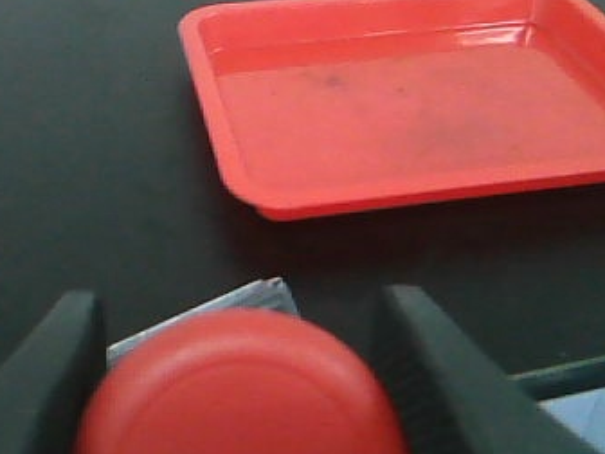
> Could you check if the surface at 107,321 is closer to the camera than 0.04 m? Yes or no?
no
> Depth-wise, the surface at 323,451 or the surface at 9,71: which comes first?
the surface at 323,451
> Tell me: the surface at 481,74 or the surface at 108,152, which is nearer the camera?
the surface at 108,152
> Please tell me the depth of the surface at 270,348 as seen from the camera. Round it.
0.11 m
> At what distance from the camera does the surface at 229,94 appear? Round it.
0.65 m
